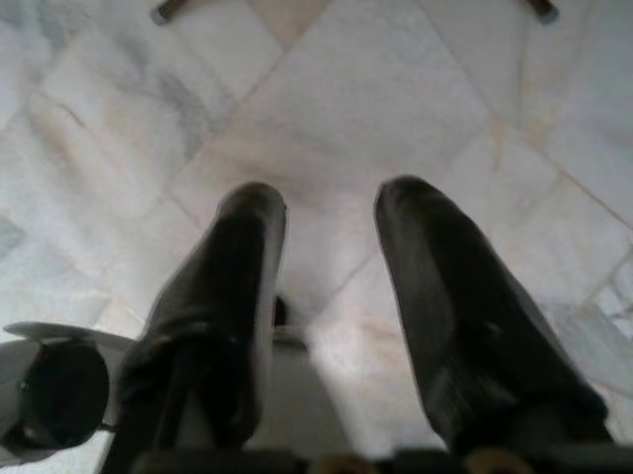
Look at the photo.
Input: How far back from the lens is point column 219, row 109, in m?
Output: About 0.661 meters.
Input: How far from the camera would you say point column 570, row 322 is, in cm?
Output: About 66.7 centimeters.
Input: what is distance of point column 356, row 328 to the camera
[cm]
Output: About 66.0 centimeters.
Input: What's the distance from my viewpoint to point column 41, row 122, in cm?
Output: About 66.6 centimeters.
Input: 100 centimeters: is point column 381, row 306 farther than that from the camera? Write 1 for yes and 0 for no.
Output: 0
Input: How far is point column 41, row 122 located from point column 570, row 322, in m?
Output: About 0.950 meters.
